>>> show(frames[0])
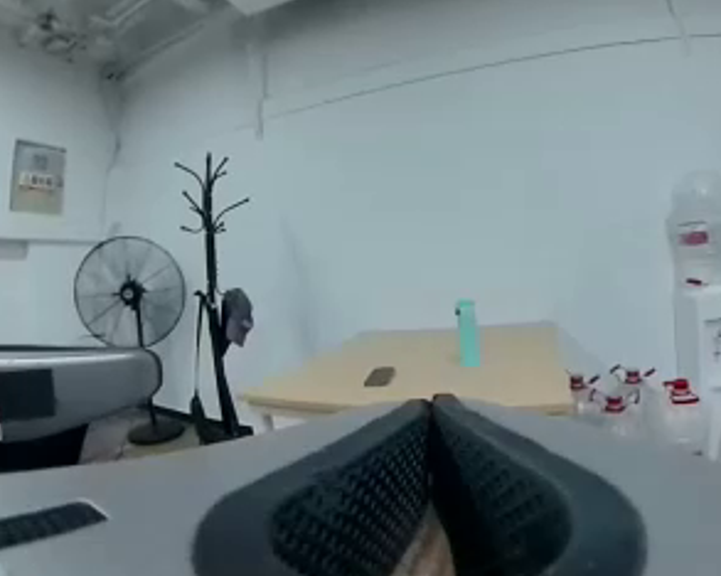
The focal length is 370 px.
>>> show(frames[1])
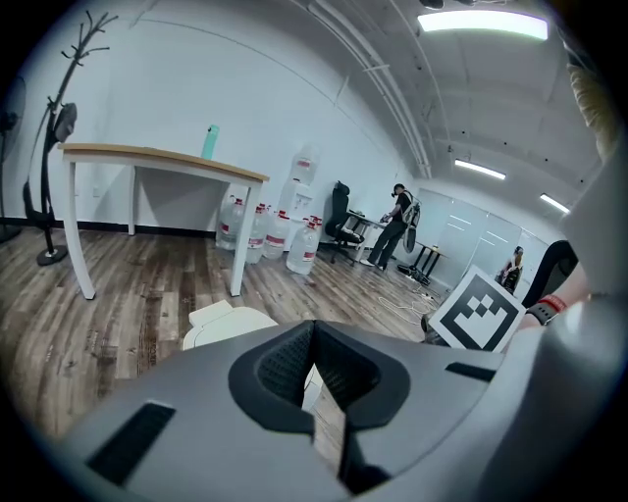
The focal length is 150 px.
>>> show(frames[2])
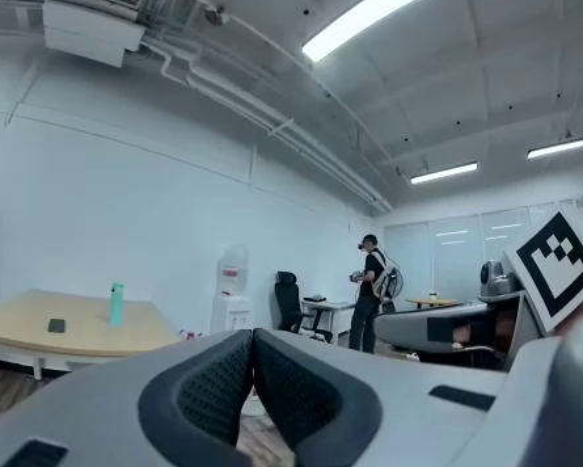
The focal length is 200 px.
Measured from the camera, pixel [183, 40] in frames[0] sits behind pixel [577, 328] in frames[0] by 1.25m.
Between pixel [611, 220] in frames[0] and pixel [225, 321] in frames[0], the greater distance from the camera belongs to pixel [225, 321] in frames[0].
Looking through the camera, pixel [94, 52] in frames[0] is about 3.20m away.
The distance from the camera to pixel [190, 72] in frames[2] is 1.61m.
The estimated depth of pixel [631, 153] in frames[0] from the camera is 1.69m.
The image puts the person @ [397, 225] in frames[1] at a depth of 2.74m.
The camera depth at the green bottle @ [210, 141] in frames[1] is 0.71m.
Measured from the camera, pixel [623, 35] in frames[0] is 1.61m away.
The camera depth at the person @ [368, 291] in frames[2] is 2.99m.
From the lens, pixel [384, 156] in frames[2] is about 4.91m away.
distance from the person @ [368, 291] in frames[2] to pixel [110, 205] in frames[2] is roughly 3.50m
